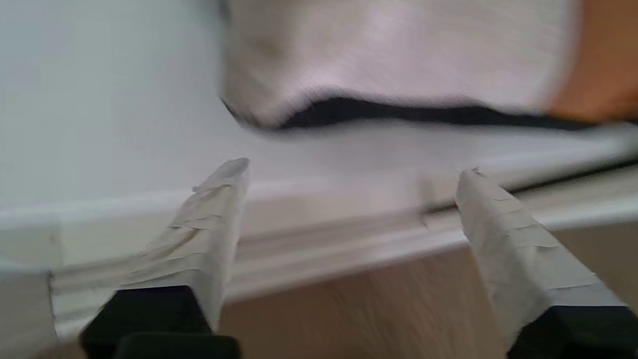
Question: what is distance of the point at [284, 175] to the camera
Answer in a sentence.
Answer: That's 682 millimeters.

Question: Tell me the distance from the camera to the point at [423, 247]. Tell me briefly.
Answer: About 775 millimeters from the camera.

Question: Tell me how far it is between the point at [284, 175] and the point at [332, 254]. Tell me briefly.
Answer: roughly 180 millimeters

